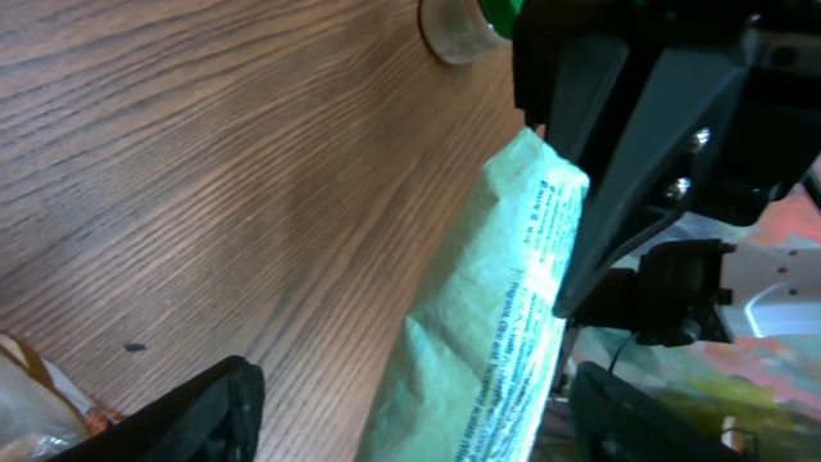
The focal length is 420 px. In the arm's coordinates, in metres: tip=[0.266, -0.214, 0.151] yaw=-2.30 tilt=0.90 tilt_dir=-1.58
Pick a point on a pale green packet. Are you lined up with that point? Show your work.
Pale green packet: pixel (457, 408)
Where the gripper would land if lowered vertically: (408, 379)
Error right in the picture ≈ -0.002 m
Error up in the picture ≈ -0.002 m
Picture right, in the arm's axes = (cos(yaw), sin(yaw)) = (cos(-2.30), sin(-2.30)) = (-0.666, -0.746)
Picture up, in the arm's axes = (-sin(yaw), cos(yaw)) = (0.746, -0.666)
Move = error right · picture right + error up · picture up = -0.002 · (-0.666, -0.746) + (-0.002) · (0.746, -0.666) = (0.000, 0.003) m
Target = tip + move = (0.266, -0.214) + (0.000, 0.003) = (0.266, -0.211) m
Distance to move = √(0.000² + 0.003²) = 0.003 m
Lined up (within 0.02 m)? 0.003 < 0.02, so yes
